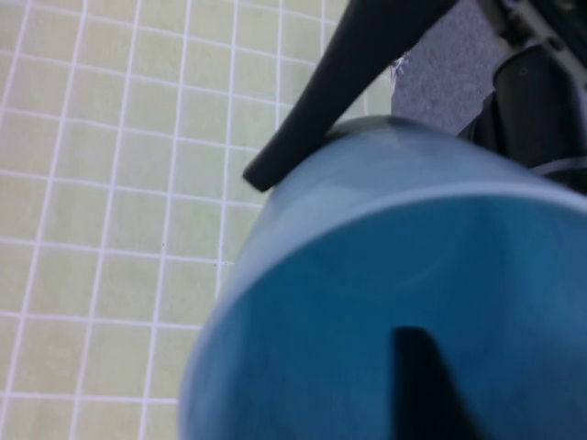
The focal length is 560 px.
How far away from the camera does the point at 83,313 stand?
0.382 meters

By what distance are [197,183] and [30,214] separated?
12.0cm

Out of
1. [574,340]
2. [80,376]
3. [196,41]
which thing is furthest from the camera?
[196,41]

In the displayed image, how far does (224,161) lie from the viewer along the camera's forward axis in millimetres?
450

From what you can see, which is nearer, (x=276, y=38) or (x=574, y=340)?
(x=574, y=340)

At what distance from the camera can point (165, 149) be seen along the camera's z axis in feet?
1.436

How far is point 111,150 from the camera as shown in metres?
0.424

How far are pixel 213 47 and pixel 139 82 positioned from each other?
0.073 metres

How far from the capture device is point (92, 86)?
0.436 metres

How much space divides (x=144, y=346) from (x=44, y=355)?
0.205ft

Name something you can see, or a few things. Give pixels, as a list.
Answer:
- light blue cup (385,302)

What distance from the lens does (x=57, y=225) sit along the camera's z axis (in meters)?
0.395

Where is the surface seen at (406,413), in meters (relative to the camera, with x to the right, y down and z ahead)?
(0.016, 0.027, 0.080)

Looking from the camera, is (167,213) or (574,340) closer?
(574,340)

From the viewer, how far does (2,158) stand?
1.310 feet

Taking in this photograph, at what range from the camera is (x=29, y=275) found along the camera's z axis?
1.245 ft

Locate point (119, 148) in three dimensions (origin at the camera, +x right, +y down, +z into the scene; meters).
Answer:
(-0.134, -0.058, 0.427)

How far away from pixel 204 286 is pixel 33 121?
0.175 metres
